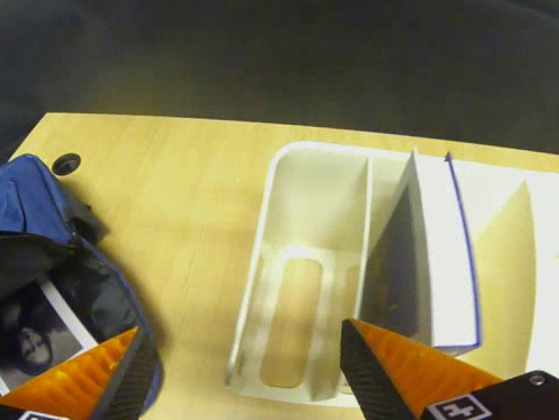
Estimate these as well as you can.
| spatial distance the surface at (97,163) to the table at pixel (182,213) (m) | 0.20 |
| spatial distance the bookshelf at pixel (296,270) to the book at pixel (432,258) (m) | 0.25 |
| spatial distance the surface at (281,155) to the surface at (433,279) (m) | 0.19 |
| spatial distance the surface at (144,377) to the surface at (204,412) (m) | 0.28 |
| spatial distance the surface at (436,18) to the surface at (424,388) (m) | 0.43 |
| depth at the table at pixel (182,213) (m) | 0.50 |
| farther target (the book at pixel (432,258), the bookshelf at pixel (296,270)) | bookshelf |
